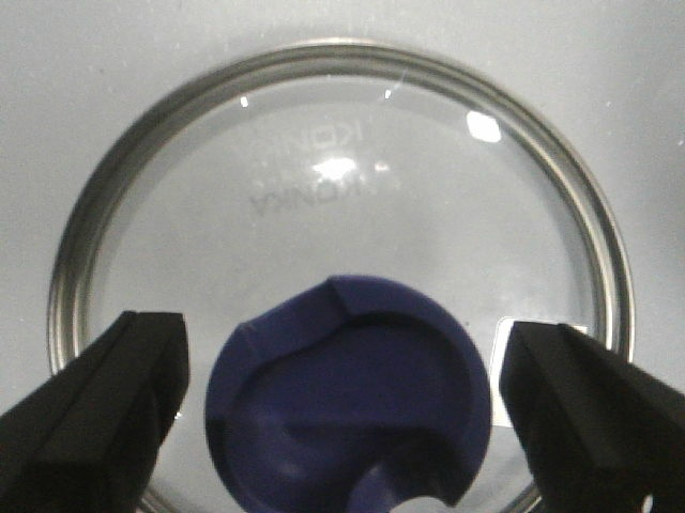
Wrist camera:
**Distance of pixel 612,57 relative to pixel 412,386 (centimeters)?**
~12.0 centimeters

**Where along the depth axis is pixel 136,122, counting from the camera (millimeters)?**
~160 millimeters

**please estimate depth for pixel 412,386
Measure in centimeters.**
~11.1 centimeters

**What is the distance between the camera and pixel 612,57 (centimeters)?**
~16.1 centimeters

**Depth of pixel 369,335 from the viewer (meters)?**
~0.109 meters

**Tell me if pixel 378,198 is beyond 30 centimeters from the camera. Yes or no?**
no

